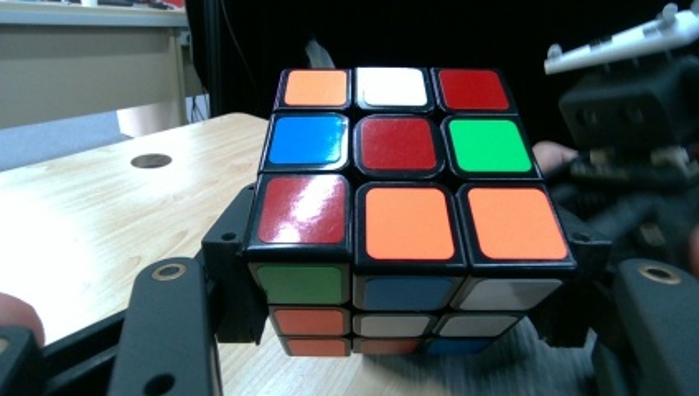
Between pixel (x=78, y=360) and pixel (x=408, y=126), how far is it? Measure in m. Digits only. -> 0.082
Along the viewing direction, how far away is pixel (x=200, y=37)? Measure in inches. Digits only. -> 56.0
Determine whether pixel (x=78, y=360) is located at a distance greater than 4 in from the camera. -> No
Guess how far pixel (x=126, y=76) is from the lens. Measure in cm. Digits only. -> 149.9
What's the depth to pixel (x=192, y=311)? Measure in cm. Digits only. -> 6.0
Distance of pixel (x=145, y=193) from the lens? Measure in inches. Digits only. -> 15.7
